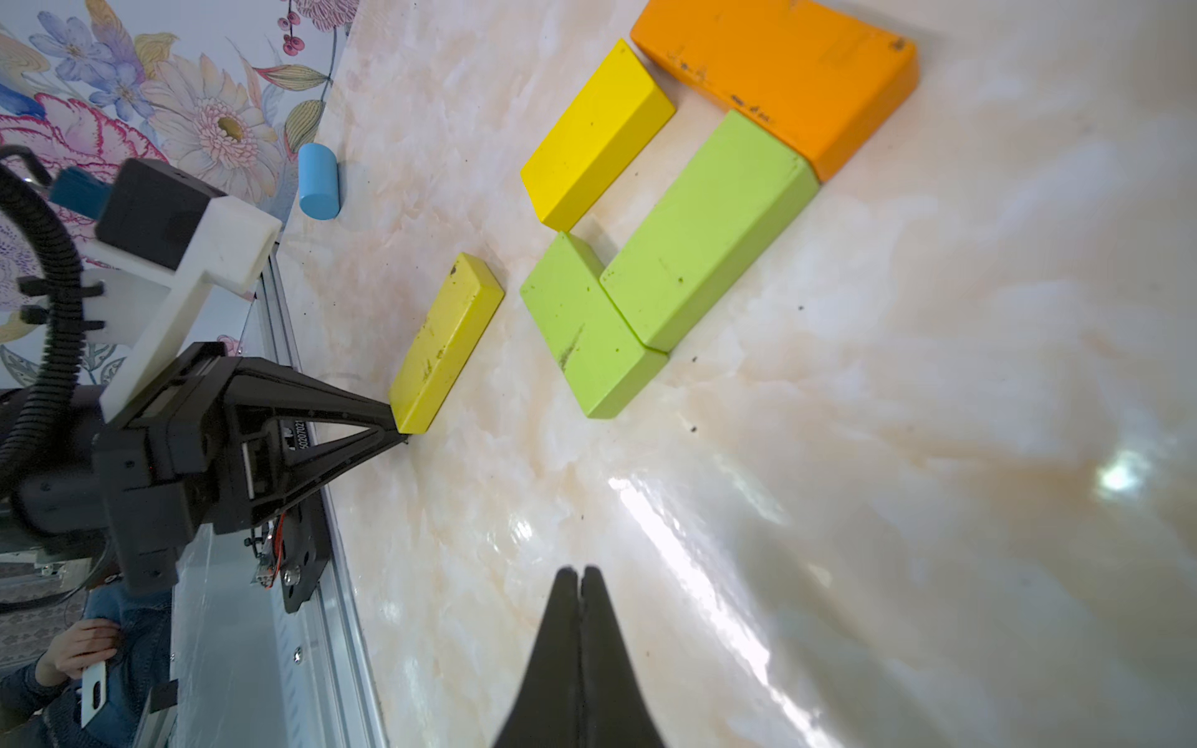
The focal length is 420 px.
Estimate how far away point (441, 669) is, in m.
0.192
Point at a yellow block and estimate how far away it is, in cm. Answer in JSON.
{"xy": [617, 113], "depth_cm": 14.5}
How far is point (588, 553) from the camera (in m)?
0.147
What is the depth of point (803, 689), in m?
0.101
